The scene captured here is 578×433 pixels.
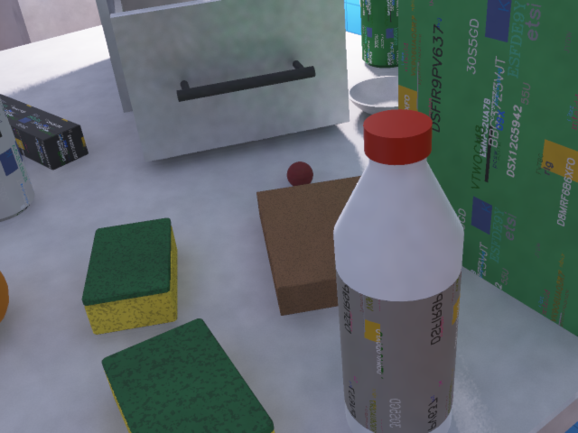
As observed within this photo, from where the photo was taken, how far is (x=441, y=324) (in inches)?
12.12

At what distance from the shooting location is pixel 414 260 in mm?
283

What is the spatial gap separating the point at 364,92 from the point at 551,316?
16.40 inches

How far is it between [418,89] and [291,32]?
219 millimetres

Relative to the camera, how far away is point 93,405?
1.331 feet

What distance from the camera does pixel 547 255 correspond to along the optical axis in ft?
1.350

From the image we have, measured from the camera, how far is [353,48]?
954mm

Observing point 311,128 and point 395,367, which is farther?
point 311,128

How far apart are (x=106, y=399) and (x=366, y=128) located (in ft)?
0.836

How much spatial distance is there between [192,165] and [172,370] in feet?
1.093

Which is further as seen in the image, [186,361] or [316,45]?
[316,45]

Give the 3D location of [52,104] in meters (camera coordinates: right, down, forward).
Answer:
(-0.325, -0.155, 0.872)

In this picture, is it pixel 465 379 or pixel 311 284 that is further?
pixel 311 284

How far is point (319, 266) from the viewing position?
46.3 centimetres

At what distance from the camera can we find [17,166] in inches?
23.86

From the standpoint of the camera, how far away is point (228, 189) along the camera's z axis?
62.5 centimetres

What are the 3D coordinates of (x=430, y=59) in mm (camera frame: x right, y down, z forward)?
(97, -108, 435)
